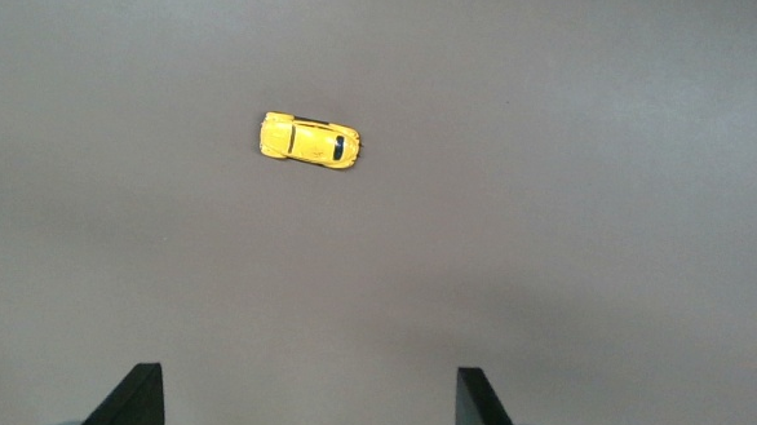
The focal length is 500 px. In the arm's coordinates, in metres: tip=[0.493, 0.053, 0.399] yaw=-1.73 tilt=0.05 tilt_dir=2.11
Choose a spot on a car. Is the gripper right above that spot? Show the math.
Car: pixel (309, 142)
Where the gripper would land: (348, 195)
Error right in the picture: about -0.039 m
Error up in the picture: about 0.060 m
Picture right, in the arm's axes = (cos(yaw), sin(yaw)) = (cos(-1.73), sin(-1.73)) = (-0.159, -0.987)
Picture up, in the arm's axes = (-sin(yaw), cos(yaw)) = (0.987, -0.159)
Move = error right * picture right + error up * picture up = -0.039 * (-0.159, -0.987) + 0.060 * (0.987, -0.159) = (0.065, 0.029) m
New position = tip + move = (0.493, 0.053) + (0.065, 0.029) = (0.558, 0.082) m
Length of the move = sqrt(0.065^2 + 0.029^2) = 0.071 m
Lined up (within 0.02 m)? 0.071 >= 0.02, so no
